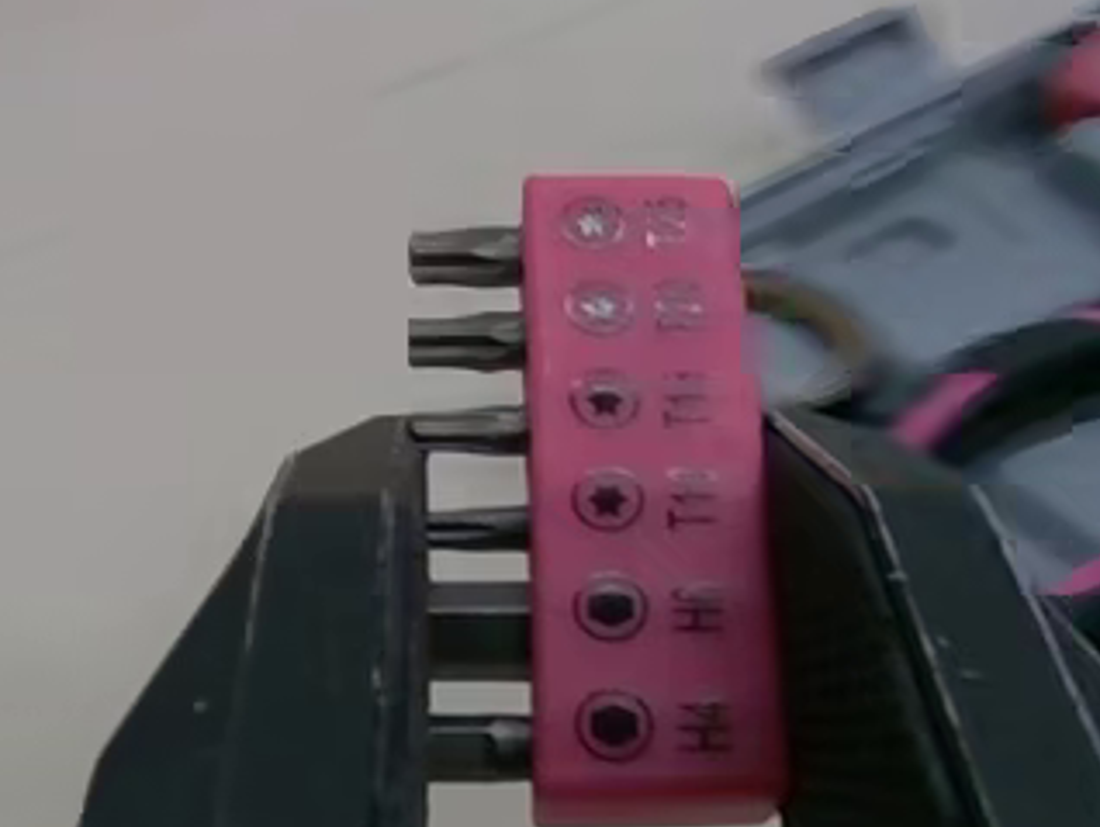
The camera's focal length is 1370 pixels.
the pink bit holder width (real) ... 0.015 m.
the pink bit holder depth from viewpoint ... 0.086 m.
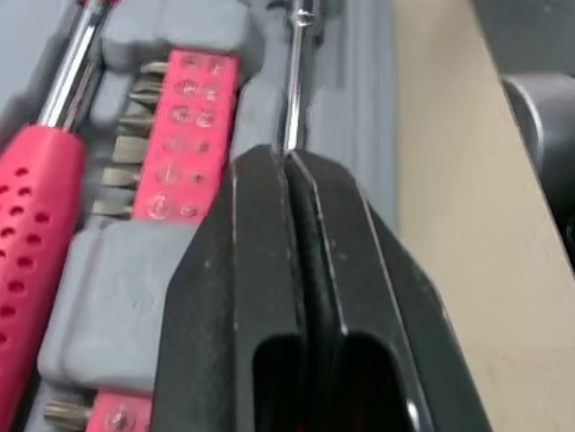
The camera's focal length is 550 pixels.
the red bit strip width (real) ... 0.018 m.
the red bit strip depth from viewpoint ... 0.118 m.
